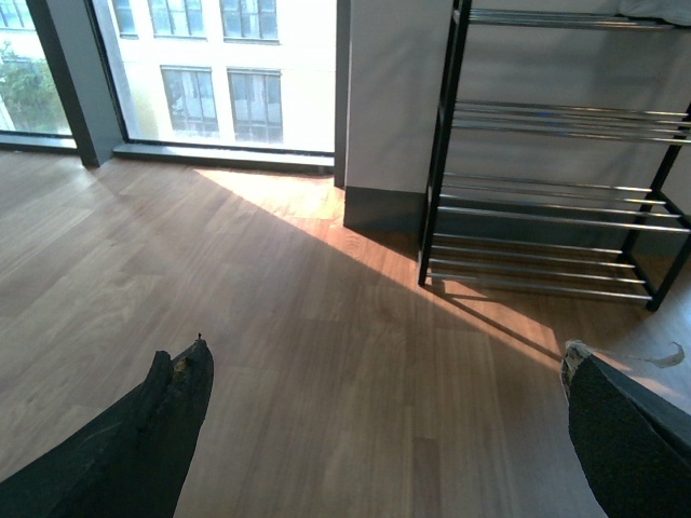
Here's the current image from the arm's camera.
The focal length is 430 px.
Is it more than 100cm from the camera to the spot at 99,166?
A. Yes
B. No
A
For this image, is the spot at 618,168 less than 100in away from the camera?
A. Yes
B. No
A
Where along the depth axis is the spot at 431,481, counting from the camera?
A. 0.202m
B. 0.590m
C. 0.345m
B
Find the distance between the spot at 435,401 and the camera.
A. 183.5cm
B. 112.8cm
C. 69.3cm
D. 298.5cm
C
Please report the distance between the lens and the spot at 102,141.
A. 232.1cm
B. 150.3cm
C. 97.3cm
B
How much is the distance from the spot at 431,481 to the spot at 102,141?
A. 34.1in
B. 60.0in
B
